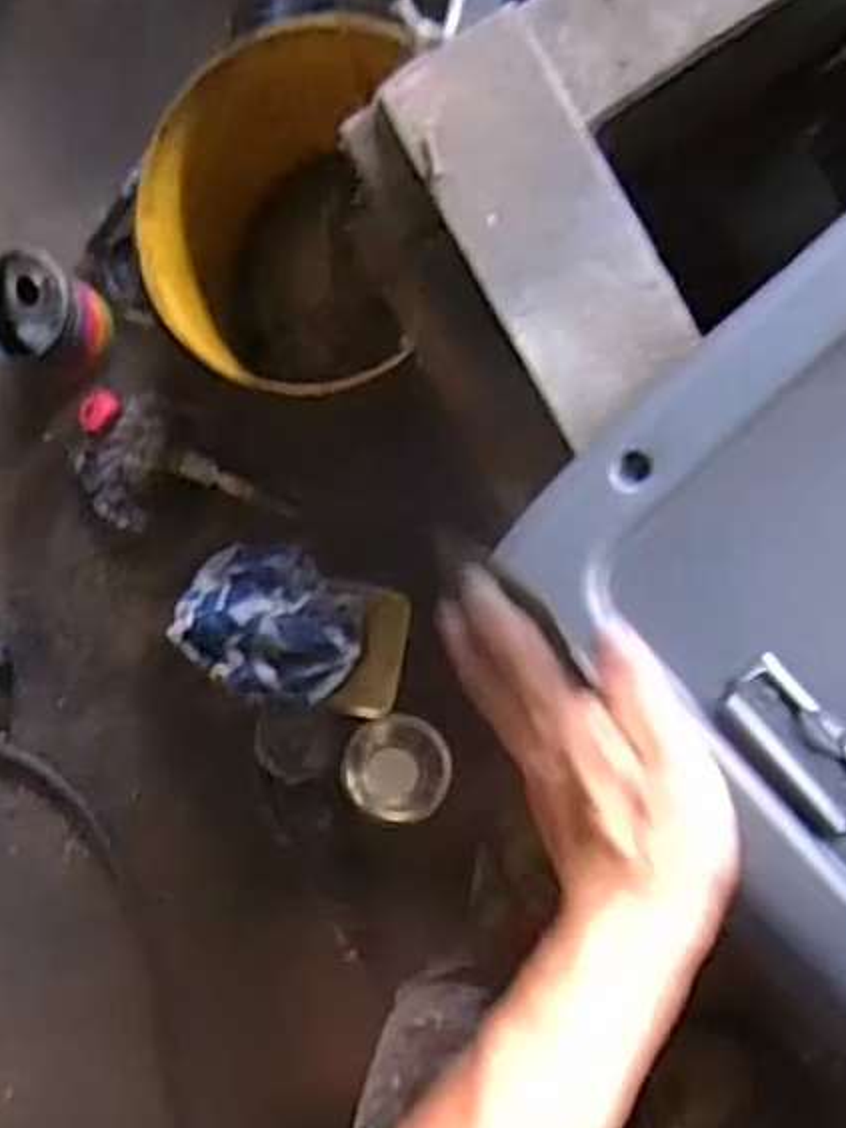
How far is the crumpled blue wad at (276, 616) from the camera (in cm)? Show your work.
Opposite edges: (166, 630), (363, 630)
True size ≈ 16.2 cm
Size in the image = 363 - 166 = 197 px
Focal length ≈ 1170 px
Depth = focal length · true size / size in the image = 1170 · 16.2 / 197 = 96.2 cm
